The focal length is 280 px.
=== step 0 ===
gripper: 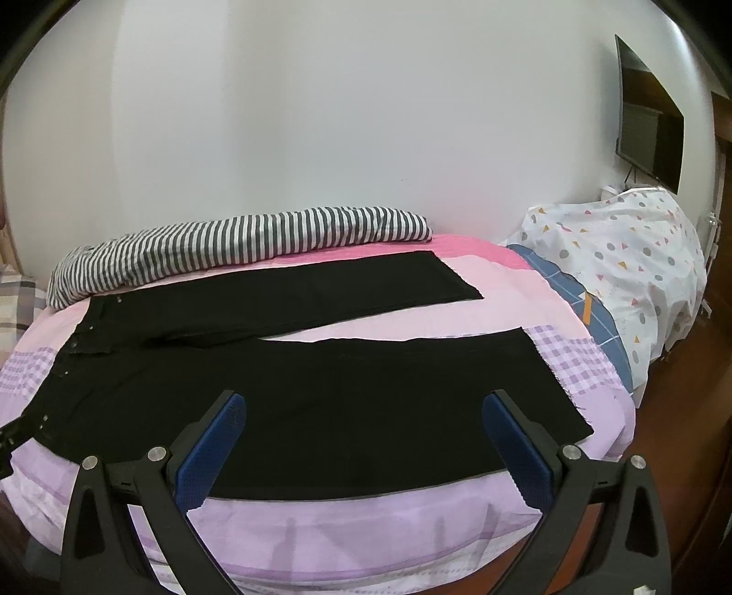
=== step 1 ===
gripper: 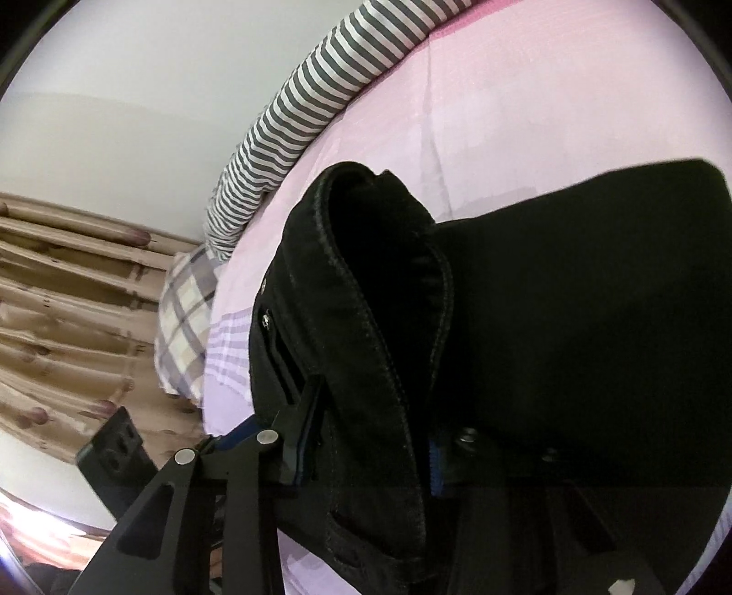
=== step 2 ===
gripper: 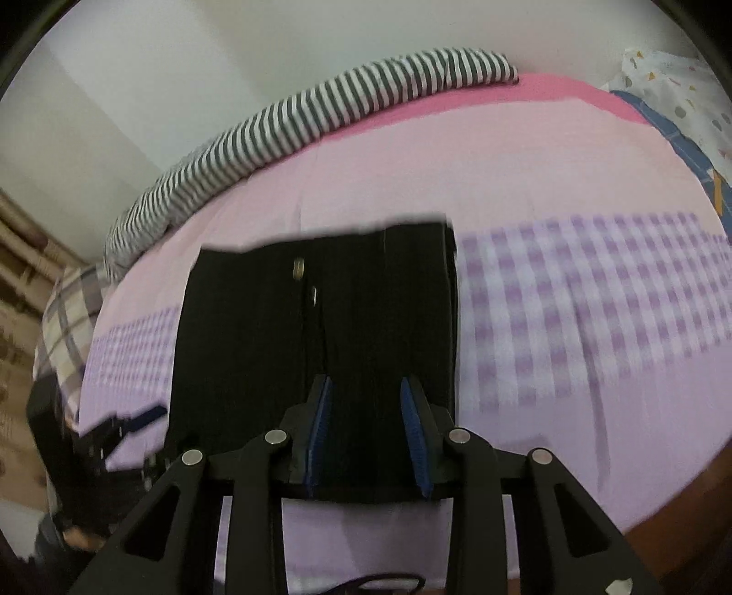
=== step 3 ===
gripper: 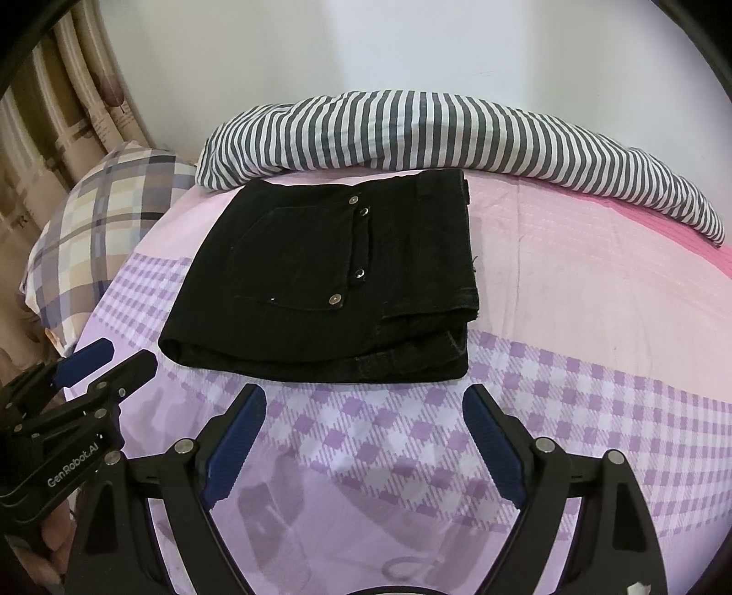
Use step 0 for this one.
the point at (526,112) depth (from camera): 0.557 m.
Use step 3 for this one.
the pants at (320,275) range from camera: 0.207 m.
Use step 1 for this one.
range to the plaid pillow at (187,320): 0.685 m.
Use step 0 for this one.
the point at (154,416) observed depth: 0.234 m.
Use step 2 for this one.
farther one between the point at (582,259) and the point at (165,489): The point at (582,259).
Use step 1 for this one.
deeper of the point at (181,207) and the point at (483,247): The point at (181,207).
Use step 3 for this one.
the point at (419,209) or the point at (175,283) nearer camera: The point at (419,209).
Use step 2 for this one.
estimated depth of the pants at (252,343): 0.182 m.
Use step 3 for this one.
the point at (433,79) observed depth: 0.339 m.
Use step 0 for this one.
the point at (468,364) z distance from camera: 0.316 m.
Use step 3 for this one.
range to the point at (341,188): 0.261 m.
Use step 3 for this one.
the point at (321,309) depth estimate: 0.189 m.
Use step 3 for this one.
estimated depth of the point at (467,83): 0.324 m.
